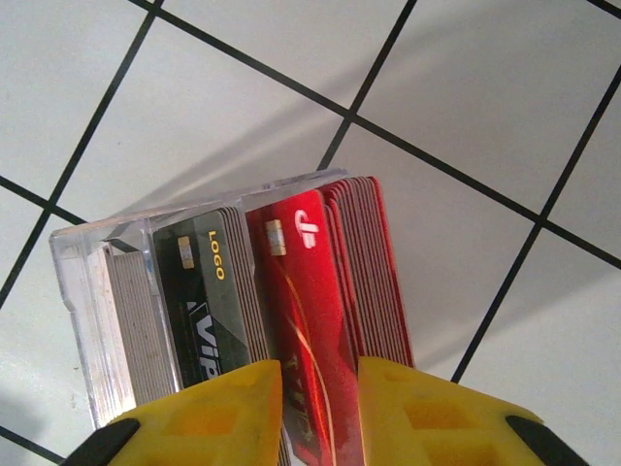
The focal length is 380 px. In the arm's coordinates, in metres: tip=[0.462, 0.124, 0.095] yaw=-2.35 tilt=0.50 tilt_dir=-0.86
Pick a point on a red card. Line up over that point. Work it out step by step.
Red card: at (308, 291)
Where the gripper would land: (316, 362)
Error right in the picture ~ -0.002 m
Error up in the picture ~ 0.019 m
Picture right, in the arm's axes = (cos(yaw), sin(yaw)) = (cos(-2.35), sin(-2.35)) = (-0.703, -0.711)
Picture up, in the arm's axes = (-sin(yaw), cos(yaw)) = (0.711, -0.703)
Move = error right * picture right + error up * picture up = -0.002 * (-0.703, -0.711) + 0.019 * (0.711, -0.703) = (0.015, -0.012) m
Target = tip + move = (0.462, 0.124) + (0.015, -0.012) = (0.477, 0.112) m
Distance to move = sqrt(0.015**2 + (-0.012)**2) = 0.019 m
Lined up before moving (within 0.02 m)? 0.019 < 0.02, so yes
